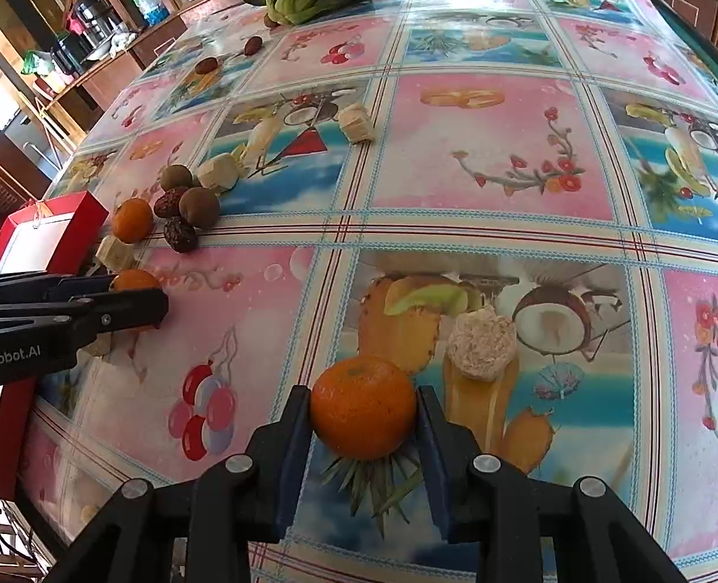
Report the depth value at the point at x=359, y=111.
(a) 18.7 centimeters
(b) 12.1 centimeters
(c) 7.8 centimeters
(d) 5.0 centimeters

(a) 18.7 centimeters

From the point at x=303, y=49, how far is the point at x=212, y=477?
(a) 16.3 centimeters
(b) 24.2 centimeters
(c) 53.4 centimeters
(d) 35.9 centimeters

(d) 35.9 centimeters

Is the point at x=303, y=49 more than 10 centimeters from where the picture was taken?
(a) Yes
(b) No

(a) Yes

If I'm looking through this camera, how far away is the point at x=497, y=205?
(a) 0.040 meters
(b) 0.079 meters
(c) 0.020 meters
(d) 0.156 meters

(d) 0.156 meters

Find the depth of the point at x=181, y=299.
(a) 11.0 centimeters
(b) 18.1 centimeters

(b) 18.1 centimeters

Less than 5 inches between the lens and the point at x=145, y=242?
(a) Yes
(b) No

(b) No

